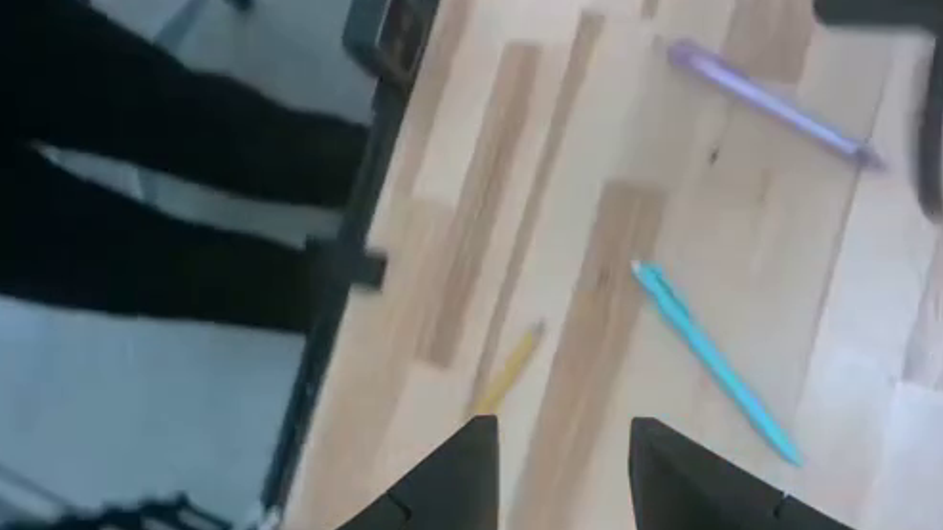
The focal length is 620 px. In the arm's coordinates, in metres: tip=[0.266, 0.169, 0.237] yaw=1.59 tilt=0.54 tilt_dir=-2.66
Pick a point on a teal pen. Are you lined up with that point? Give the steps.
Teal pen: at (647, 272)
Where the gripper would land: (640, 418)
Offset right in the picture ≈ 0.006 m
Offset up in the picture ≈ 0.083 m
Picture right, in the arm's axes = (cos(yaw), sin(yaw)) = (cos(1.59), sin(1.59)) = (-0.019, 1.000)
Picture up, in the arm's axes = (-sin(yaw), cos(yaw)) = (-1.000, -0.019)
Move = offset right × picture right + offset up × picture up = 0.006 × (-0.019, 1.000) + 0.083 × (-1.000, -0.019) = (-0.083, 0.004) m
Target = tip + move = (0.266, 0.169) + (-0.083, 0.004) = (0.183, 0.173) m
Length of the move = √((-0.083)² + 0.004²) = 0.083 m
Lined up (within 0.02 m)? 0.083 ≥ 0.02, so no
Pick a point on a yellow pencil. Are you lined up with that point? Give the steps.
Yellow pencil: at (502, 383)
Where the gripper would land: (640, 418)
Offset right in the picture ≈ -0.081 m
Offset up in the picture ≈ 0.021 m
Picture right, in the arm's axes = (cos(yaw), sin(yaw)) = (cos(1.59), sin(1.59)) = (-0.019, 1.000)
Picture up, in the arm's axes = (-sin(yaw), cos(yaw)) = (-1.000, -0.019)
Move = offset right × picture right + offset up × picture up = -0.081 × (-0.019, 1.000) + 0.021 × (-1.000, -0.019) = (-0.019, -0.081) m
Target = tip + move = (0.266, 0.169) + (-0.019, -0.081) = (0.247, 0.088) m
Length of the move = √((-0.019)² + (-0.081)²) = 0.083 m
Lined up (within 0.02 m)? 0.083 ≥ 0.02, so no
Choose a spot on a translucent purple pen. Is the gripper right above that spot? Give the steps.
Translucent purple pen: at (689, 54)
Where the gripper would land: (640, 418)
Offset right in the picture ≈ 0.033 m
Offset up in the picture ≈ 0.213 m
Picture right, in the arm's axes = (cos(yaw), sin(yaw)) = (cos(1.59), sin(1.59)) = (-0.019, 1.000)
Picture up, in the arm's axes = (-sin(yaw), cos(yaw)) = (-1.000, -0.019)
Move = offset right × picture right + offset up × picture up = 0.033 × (-0.019, 1.000) + 0.213 × (-1.000, -0.019) = (-0.214, 0.029) m
Target = tip + move = (0.266, 0.169) + (-0.214, 0.029) = (0.052, 0.198) m
Length of the move = √((-0.214)² + 0.029²) = 0.216 m
Lined up (within 0.02 m)? 0.216 ≥ 0.02, so no
